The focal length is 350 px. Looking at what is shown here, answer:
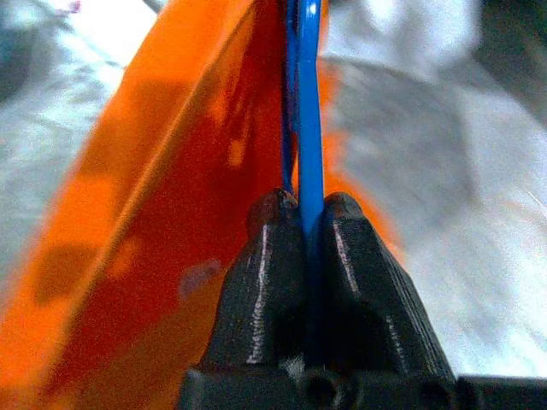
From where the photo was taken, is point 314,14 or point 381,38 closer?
point 314,14

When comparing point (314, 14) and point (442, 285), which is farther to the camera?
point (442, 285)

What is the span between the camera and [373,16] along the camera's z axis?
28.83 inches

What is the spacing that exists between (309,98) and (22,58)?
109.5 centimetres

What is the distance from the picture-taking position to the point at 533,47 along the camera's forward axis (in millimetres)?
862

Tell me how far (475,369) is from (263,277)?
0.761 meters

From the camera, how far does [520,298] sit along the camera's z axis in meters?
0.669

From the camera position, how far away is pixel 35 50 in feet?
2.925

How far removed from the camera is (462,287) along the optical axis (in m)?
0.704

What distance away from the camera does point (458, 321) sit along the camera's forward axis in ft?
2.247

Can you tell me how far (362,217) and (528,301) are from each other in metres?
0.774

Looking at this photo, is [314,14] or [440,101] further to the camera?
[440,101]

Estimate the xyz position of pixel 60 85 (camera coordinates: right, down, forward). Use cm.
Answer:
(-56.0, -29.8, 89.6)

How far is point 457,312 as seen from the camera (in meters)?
0.691

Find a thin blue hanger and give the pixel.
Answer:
(306, 102)

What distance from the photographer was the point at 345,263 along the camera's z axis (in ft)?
0.213

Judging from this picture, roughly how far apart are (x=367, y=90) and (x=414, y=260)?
47.9 cm

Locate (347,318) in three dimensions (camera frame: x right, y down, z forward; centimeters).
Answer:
(1.3, 2.1, 6.2)
